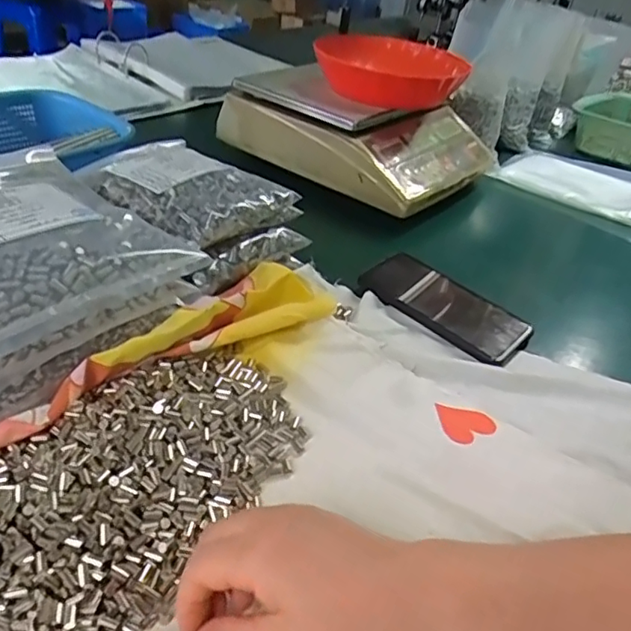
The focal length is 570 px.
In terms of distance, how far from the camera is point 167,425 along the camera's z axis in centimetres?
38.4

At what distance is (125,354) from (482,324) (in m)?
0.319

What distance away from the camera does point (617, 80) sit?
1.317m

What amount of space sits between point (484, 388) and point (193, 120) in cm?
72.8

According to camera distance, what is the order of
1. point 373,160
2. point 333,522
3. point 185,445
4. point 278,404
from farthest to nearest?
point 373,160 → point 278,404 → point 185,445 → point 333,522

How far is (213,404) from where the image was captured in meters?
0.416

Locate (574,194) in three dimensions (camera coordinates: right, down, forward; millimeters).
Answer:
(376, -175, 821)

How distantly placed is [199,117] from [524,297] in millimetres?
626

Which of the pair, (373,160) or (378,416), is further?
(373,160)

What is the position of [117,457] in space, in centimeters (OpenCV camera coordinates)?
(-12.2, 8.7, 35.2)

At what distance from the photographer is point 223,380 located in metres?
0.442

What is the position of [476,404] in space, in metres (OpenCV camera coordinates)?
(0.130, 0.072, 0.457)

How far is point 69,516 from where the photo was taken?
0.317 m

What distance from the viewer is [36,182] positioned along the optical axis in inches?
17.76

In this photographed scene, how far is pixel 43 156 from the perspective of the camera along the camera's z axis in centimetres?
50.6

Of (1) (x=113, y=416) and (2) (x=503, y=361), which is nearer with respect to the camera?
(1) (x=113, y=416)

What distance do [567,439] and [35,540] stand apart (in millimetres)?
365

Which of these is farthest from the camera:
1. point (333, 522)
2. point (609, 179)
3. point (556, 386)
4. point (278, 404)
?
point (609, 179)

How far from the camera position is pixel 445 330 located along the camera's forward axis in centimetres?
52.2

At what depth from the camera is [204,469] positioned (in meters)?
0.368

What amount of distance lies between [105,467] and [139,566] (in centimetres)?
6.3

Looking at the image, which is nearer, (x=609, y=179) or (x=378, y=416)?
(x=378, y=416)

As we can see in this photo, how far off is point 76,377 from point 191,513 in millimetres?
123
